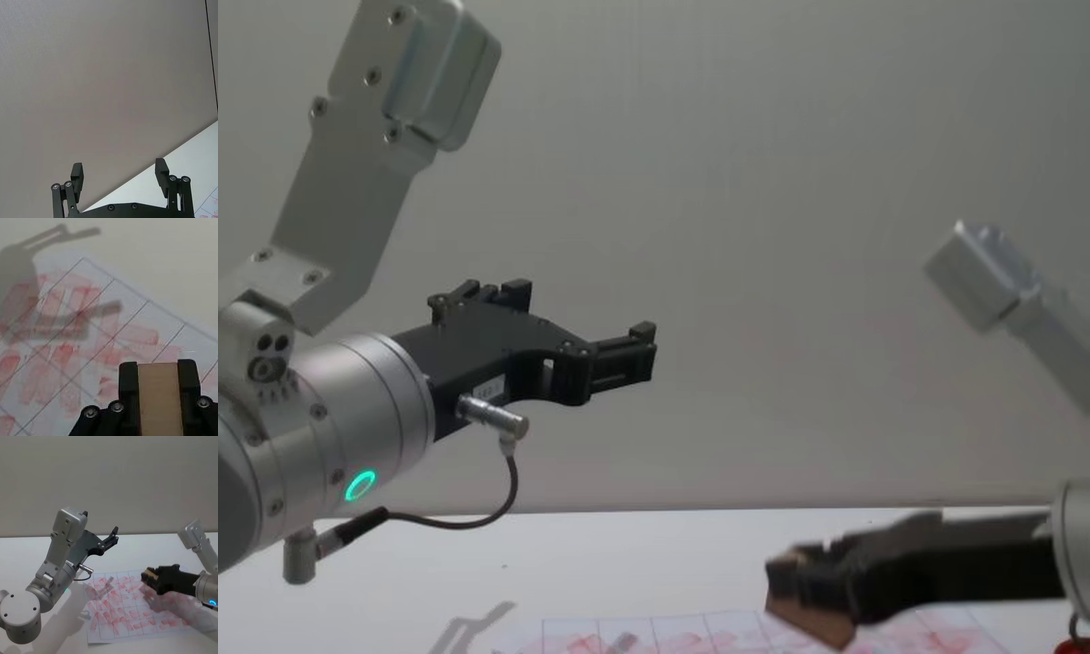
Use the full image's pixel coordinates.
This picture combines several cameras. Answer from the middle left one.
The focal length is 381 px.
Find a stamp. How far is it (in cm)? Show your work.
Position in the image: (158, 405)
Opposite edges: (139, 407), (180, 405)
Size in the image = √((180 − 139)² + (407 − 405)²) = 41 px
Real size ≈ 1.6 cm
Depth = focal length × real size / size in the image = 381 × 1.6 / 41 = 14.9 cm
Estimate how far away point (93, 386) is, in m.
0.233
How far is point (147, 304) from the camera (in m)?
0.272
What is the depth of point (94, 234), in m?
0.322
